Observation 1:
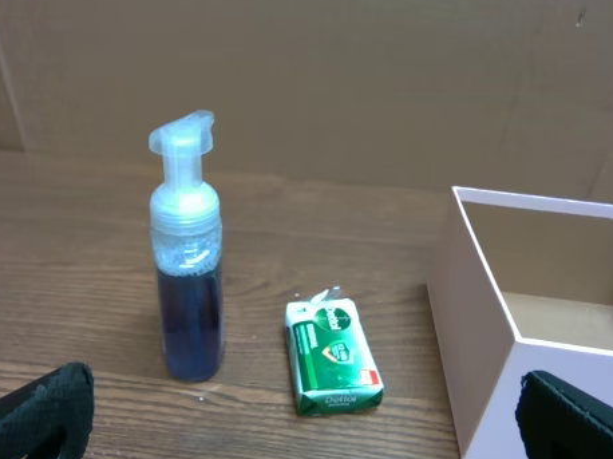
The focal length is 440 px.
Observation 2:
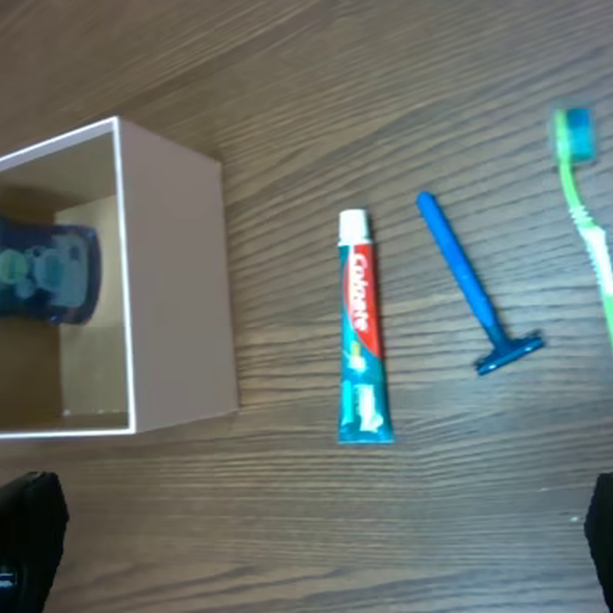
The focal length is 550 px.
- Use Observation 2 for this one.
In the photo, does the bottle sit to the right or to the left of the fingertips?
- Left.
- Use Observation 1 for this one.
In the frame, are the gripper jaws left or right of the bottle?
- Right.
